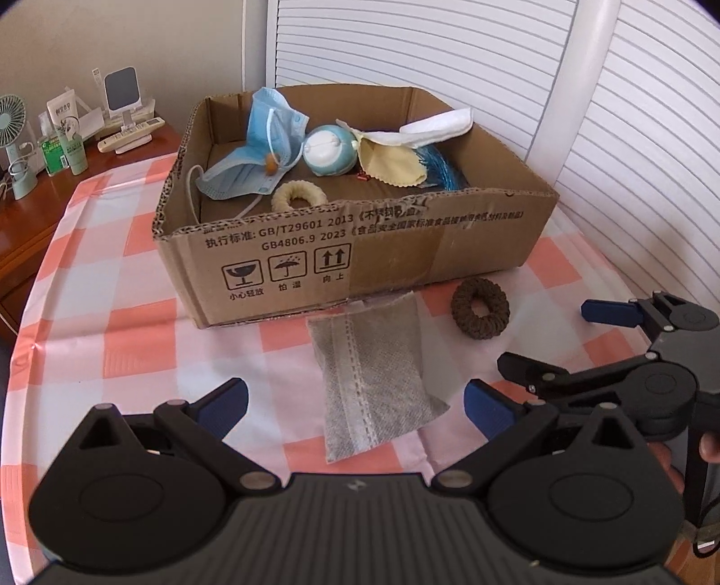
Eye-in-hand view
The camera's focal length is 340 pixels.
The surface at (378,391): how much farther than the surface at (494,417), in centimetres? 5.4 centimeters
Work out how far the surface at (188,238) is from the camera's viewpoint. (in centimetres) 13.4 centimeters
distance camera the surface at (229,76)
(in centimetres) 71.4 centimeters
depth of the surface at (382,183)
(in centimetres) 27.4 centimeters
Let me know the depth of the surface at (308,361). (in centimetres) 18.8 centimeters
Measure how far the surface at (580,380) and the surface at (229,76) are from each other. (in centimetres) 97.8 centimeters
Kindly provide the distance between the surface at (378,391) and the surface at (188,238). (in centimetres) 11.3 centimeters
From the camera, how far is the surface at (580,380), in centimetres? 13.2 centimeters
